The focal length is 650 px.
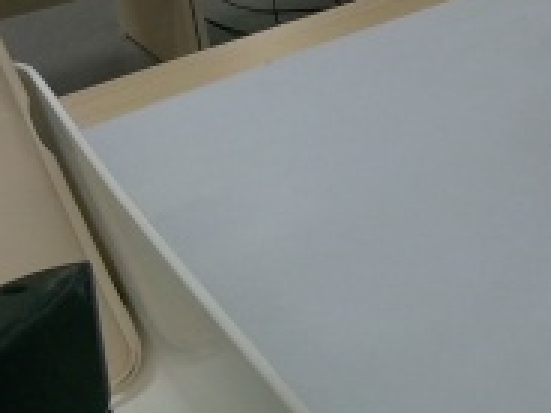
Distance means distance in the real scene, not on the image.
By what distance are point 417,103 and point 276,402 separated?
30.9 cm

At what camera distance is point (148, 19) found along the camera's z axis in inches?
79.98

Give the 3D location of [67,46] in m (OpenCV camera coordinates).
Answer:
(-0.674, -0.527, 2.289)

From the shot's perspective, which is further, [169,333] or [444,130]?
[444,130]

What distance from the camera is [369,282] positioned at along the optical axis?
0.922ft

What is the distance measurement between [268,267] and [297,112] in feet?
0.471

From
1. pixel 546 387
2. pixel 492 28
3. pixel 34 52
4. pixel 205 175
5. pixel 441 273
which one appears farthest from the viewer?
pixel 34 52

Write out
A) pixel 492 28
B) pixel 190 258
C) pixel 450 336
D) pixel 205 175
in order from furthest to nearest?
pixel 492 28 > pixel 205 175 > pixel 190 258 > pixel 450 336

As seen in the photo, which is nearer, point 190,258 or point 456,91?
point 190,258

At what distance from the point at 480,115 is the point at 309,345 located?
0.205 m

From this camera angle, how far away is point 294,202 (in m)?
0.335

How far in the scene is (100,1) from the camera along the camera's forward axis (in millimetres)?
2545

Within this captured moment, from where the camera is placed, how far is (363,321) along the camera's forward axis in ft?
0.863

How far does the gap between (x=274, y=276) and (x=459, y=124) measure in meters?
0.164

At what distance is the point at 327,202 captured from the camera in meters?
0.332

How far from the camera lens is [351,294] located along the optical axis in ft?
0.908

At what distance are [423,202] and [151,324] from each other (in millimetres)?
152

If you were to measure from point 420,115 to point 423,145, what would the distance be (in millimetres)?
34

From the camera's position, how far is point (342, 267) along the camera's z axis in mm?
291

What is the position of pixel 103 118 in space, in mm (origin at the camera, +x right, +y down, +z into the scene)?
(-116, -60, 474)

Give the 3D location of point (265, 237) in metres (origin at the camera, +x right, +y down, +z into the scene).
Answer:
(-0.004, 0.015, 0.314)

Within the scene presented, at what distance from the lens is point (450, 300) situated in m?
0.268

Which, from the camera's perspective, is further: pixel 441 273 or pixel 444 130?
pixel 444 130
